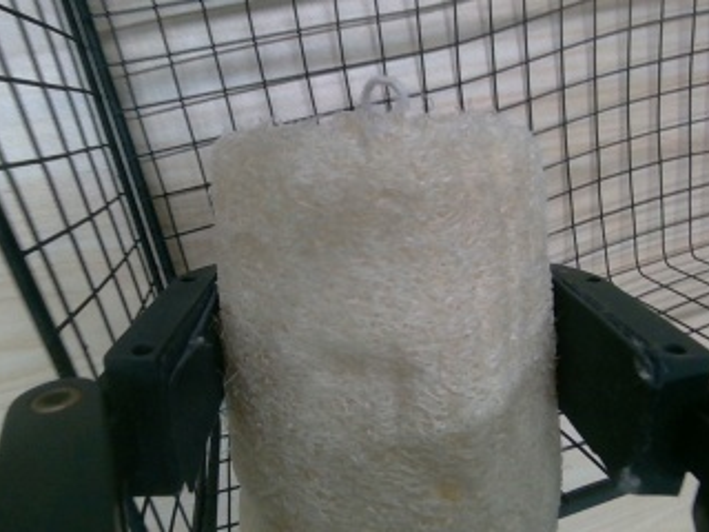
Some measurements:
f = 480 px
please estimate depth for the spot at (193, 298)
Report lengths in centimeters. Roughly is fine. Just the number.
8
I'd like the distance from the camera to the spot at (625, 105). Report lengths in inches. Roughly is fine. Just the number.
7
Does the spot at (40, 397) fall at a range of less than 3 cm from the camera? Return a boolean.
false
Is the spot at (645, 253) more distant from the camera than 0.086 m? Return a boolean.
true
